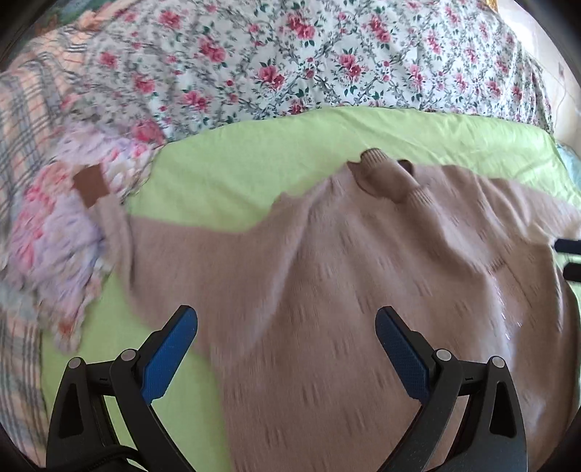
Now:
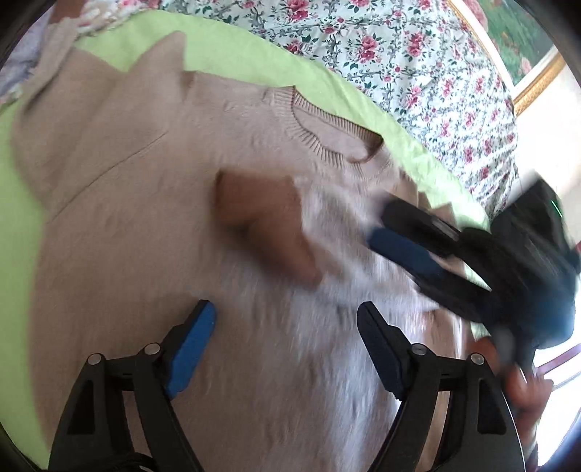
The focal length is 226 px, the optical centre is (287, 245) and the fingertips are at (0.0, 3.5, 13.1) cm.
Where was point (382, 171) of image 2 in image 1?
[432, 190]
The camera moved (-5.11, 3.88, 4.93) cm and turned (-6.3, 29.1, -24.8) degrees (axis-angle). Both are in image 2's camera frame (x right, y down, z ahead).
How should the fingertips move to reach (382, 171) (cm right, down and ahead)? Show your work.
Same point in image 1: (432, 190)
Lens distortion: too large to triangulate
Depth by eye ≈ 30.5 cm
Right of the camera ≈ 14.2 cm
Down from the camera ≈ -11.0 cm
From the fingertips = (right, down, depth) - fingertips = (14.2, -11.0, 30.5) - (0.0, 3.5, 13.1) = (14.2, -14.5, 17.4) cm
Is that point where the fingertips would close? no
